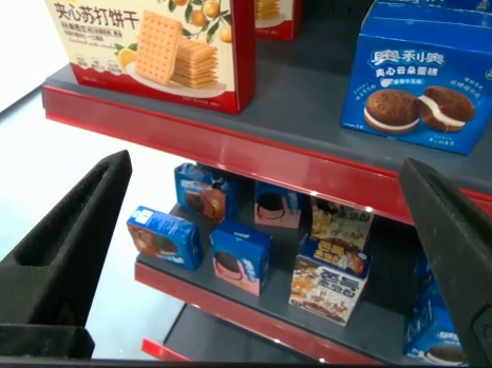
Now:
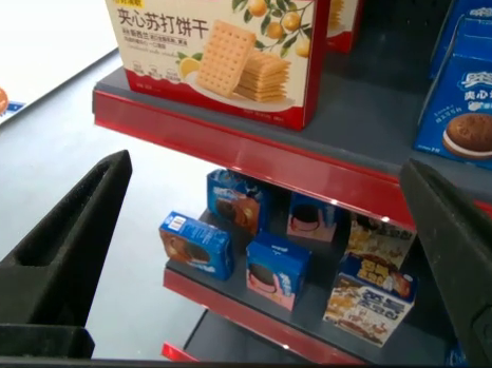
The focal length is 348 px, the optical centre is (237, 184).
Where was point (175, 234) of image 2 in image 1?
[142, 227]
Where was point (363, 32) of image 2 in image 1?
[306, 20]
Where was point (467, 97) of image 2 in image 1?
[378, 74]
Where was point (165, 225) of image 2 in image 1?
[132, 219]
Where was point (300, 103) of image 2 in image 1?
[232, 88]
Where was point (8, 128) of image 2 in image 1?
out of view
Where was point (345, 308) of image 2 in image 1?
[307, 289]
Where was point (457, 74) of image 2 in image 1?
[366, 53]
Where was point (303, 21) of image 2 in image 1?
[222, 8]
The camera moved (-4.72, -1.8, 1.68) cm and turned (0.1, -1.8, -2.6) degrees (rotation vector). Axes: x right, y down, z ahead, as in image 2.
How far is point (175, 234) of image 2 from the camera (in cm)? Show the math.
Same point in image 1: (142, 227)
Lens distortion: small
Without the rotation = (142, 227) rotated by (-0.1, 1.8, 2.6) degrees = (152, 223)
Disparity in x = 152 - 175 = -23 px
Pixels from centre = 152 - 237 = -85 px
Depth = (focal length * move right - pixels from centre * move ahead) / disparity = (348 * (-4.72) - (-85) * 1.68) / (-23) = (-1642.56 - (-142.8)) / (-23) = -1499.76 / (-23) = 65.2 cm
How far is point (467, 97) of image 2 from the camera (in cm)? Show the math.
Same point in image 1: (378, 74)
Lens distortion: small
Without the rotation = (378, 74) rotated by (-0.1, 1.8, 2.6) degrees = (396, 80)
Disparity in x = 396 - 467 = -71 px
Pixels from centre = 396 - 237 = 159 px
Depth = (focal length * move right - pixels from centre * move ahead) / disparity = (348 * (-4.72) - 159 * 1.68) / (-71) = (-1642.56 - 267.12) / (-71) = -1909.68 / (-71) = 26.9 cm
